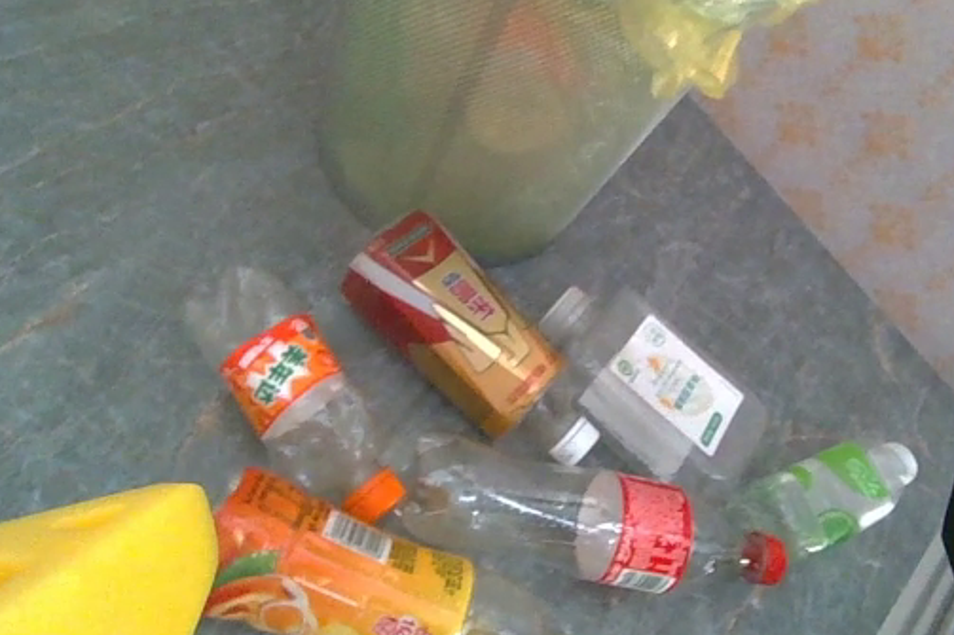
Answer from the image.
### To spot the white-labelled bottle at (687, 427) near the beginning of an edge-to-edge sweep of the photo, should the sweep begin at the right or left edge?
right

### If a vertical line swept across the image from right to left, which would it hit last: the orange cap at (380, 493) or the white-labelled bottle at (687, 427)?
the orange cap

